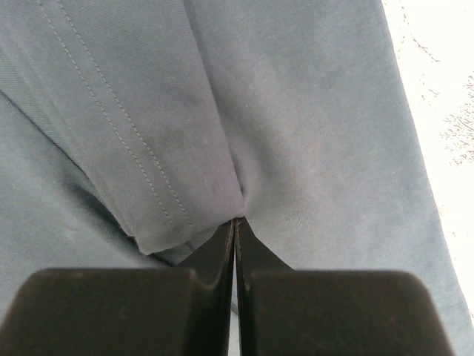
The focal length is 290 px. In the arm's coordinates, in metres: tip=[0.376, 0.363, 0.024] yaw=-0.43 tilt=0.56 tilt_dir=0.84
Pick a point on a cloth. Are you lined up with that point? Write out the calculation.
Cloth: at (161, 120)
Spot straight below the gripper: (232, 213)
Gap right in the image: about -0.031 m
Gap up in the image: about 0.052 m
Image right, in the arm's axes = (cos(yaw), sin(yaw)) = (cos(-0.43), sin(-0.43)) = (0.909, -0.417)
Image up, in the arm's axes = (-sin(yaw), cos(yaw)) = (0.417, 0.909)
Move = gap right * image right + gap up * image up = -0.031 * (0.909, -0.417) + 0.052 * (0.417, 0.909) = (-0.006, 0.060) m
New position = tip + move = (0.376, 0.363) + (-0.006, 0.060) = (0.370, 0.423) m
Length of the move = sqrt((-0.006)^2 + 0.060^2) = 0.060 m
Lined up (within 0.02 m)? 0.060 >= 0.02, so no
